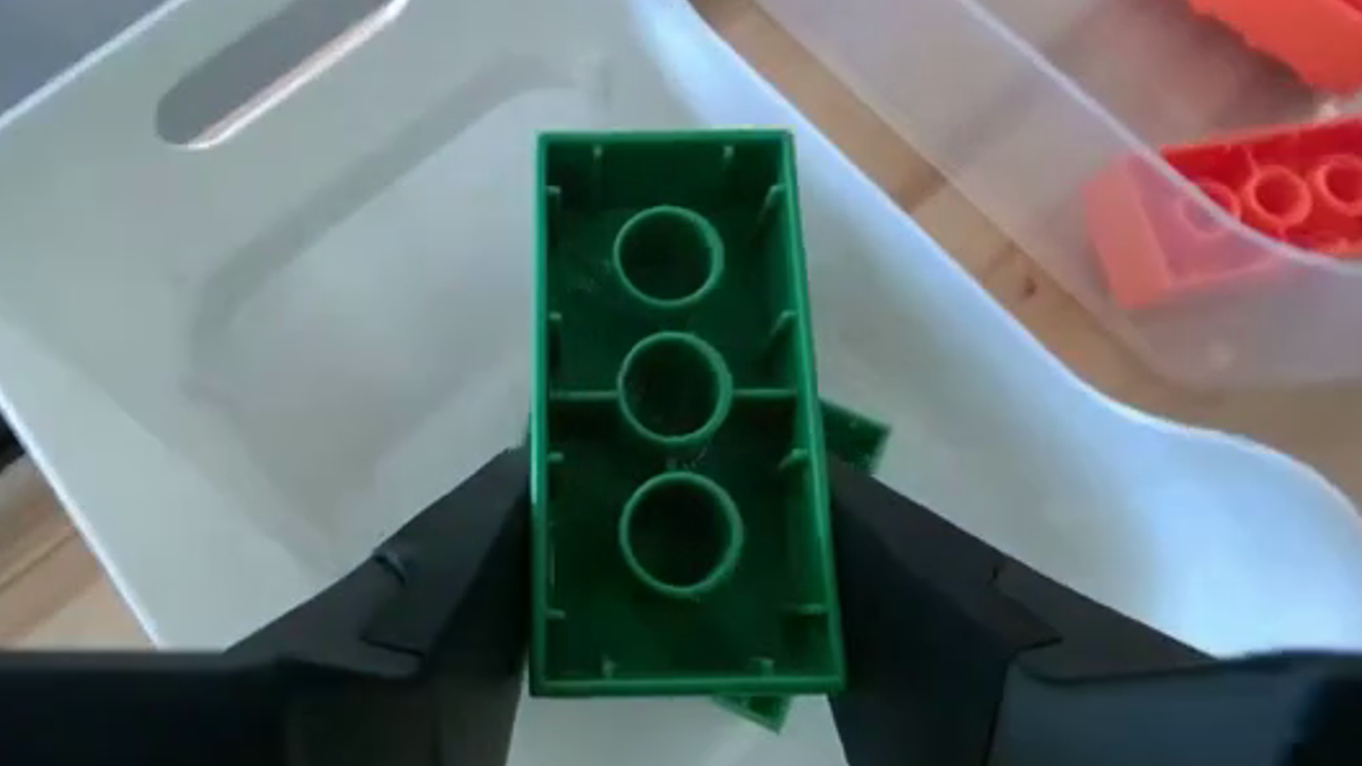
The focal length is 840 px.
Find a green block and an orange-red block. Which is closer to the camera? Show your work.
Green block: pixel (684, 586), depth ≈ 9.3 cm
Orange-red block: pixel (1309, 181), depth ≈ 18.7 cm
Comparison: 9.3 < 18.7
Closer: green block
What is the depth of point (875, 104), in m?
0.220
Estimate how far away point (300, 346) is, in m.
0.207
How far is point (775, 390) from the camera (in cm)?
9.4
